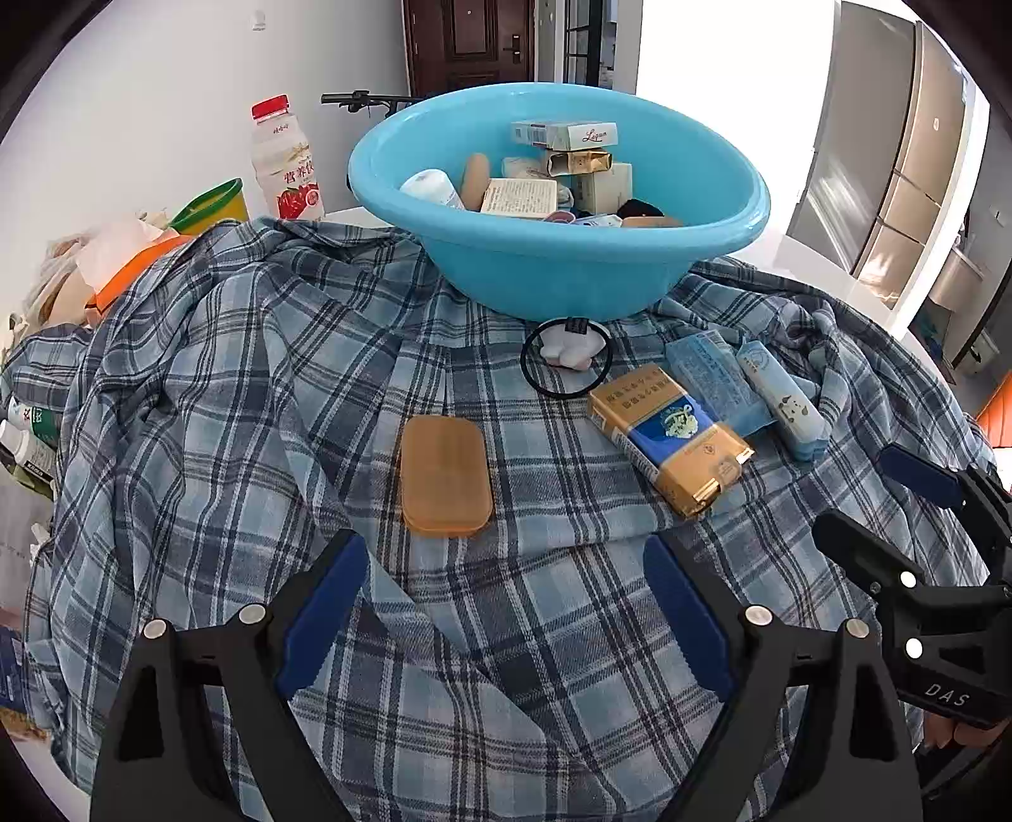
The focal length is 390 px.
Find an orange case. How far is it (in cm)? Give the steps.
Position in the image: (444, 475)
Endpoints: (399, 476), (489, 476)
Apparent size = 489 - 399 = 90 px
Actual size: about 4.2 cm
Distance from the camera = focal length * actual size / apparent size = 390 * 4.2 / 90 = 18.2 cm
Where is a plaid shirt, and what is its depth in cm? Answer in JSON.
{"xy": [252, 392], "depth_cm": 20.4}
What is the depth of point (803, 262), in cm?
38.2
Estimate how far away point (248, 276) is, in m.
0.21
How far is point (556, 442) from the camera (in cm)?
21.6
